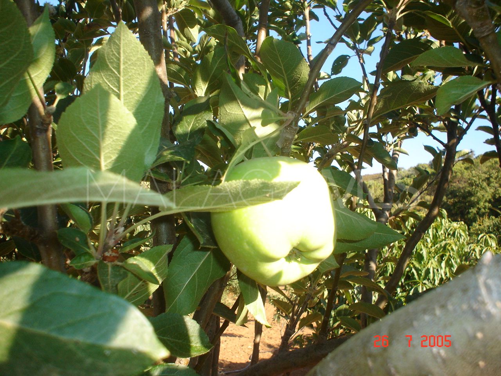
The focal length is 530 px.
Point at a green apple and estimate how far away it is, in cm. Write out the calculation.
Position in the image: (278, 223)
Opposite edges: (256, 279), (303, 162)
Size in the image = √((303 − 256)² + (279 − 162)²) = 126 px
True size ≈ 7.8 cm
Distance from the camera = focal length × true size / size in the image = 530 × 7.8 / 126 = 32.8 cm
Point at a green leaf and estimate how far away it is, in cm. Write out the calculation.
Position in the image: (132, 87)
Opposite edges: (112, 33), (155, 156)
Size in the image = √((155 − 112)² + (156 − 33)²) = 130 px
True size ≈ 7.0 cm
Distance from the camera = focal length × true size / size in the image = 530 × 7.0 / 130 = 28.5 cm
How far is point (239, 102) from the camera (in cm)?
37.3
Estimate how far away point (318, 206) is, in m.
0.327
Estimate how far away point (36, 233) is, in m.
0.301
